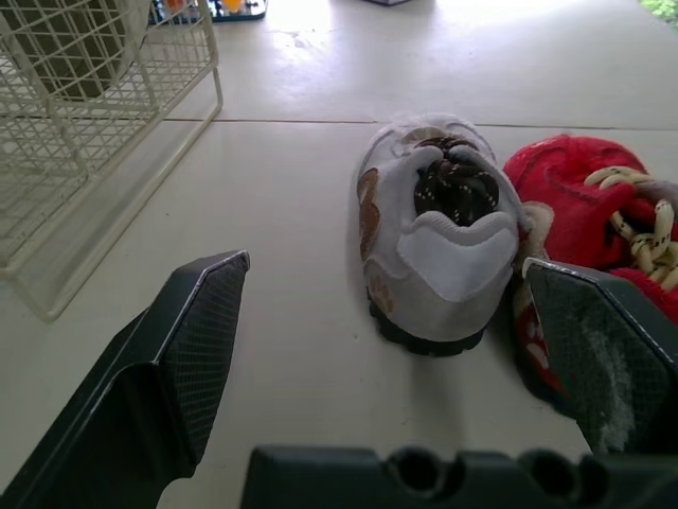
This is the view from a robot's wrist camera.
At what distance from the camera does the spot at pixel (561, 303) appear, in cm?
That's 8.4 centimetres.
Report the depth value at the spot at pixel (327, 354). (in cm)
Its depth is about 16.9 centimetres.
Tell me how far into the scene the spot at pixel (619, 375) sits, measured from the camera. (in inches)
I'd say 2.6 inches.
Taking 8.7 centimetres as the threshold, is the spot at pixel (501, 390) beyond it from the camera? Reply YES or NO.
YES
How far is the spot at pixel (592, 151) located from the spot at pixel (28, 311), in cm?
Close to 26.3 centimetres.
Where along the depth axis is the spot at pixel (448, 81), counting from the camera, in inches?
I'd estimate 13.6 inches.
